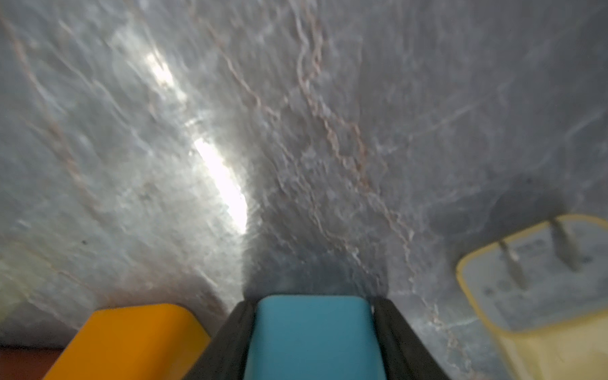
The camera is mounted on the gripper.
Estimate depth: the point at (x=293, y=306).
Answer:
~9.1 centimeters
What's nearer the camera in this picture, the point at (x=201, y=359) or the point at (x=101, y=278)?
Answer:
The point at (x=201, y=359)
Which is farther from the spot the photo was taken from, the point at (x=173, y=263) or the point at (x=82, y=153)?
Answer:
The point at (x=173, y=263)
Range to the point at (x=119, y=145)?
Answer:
~6.4 centimeters
